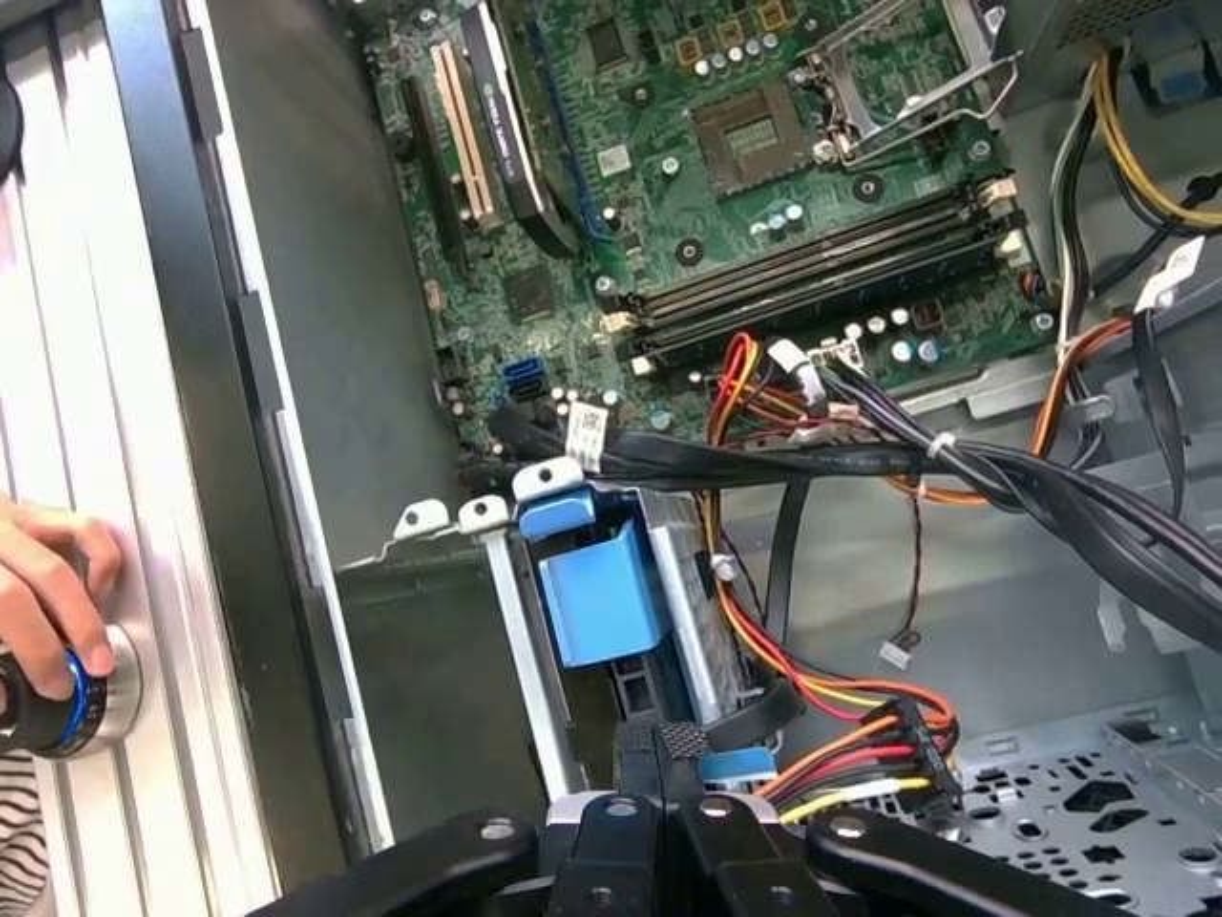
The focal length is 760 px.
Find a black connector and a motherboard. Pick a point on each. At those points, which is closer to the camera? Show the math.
Black connector: at (940, 797), depth ≈ 17.7 cm
Motherboard: at (642, 180), depth ≈ 32.6 cm
Depths: 17.7 < 32.6
Closer to the camera: black connector
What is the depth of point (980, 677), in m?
0.298
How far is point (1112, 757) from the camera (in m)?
0.266
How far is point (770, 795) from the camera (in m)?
0.172
